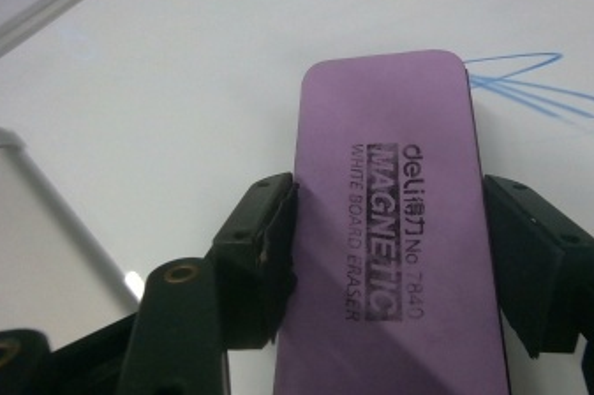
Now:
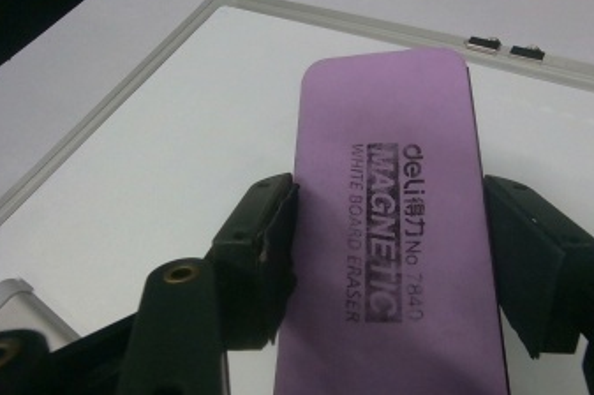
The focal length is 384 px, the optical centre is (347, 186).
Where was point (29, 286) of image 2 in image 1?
[13, 147]
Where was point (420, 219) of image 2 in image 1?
moved
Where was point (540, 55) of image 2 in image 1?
out of view
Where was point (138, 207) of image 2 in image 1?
[164, 75]
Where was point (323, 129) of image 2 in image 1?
moved
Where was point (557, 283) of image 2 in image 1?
on the gripper
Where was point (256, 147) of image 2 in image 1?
[330, 27]
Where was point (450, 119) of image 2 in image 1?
moved
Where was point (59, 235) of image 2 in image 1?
[58, 92]
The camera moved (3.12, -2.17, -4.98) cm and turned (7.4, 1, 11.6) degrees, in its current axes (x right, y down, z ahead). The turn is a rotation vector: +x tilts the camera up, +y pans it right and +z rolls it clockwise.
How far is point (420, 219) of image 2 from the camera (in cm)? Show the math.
Match in image 1: it moved, so can't triangulate
Depth by eye ≈ 8.6 cm
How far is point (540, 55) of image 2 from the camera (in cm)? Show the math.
Match in image 1: out of view, so can't triangulate
Depth by eye ≈ 21.5 cm
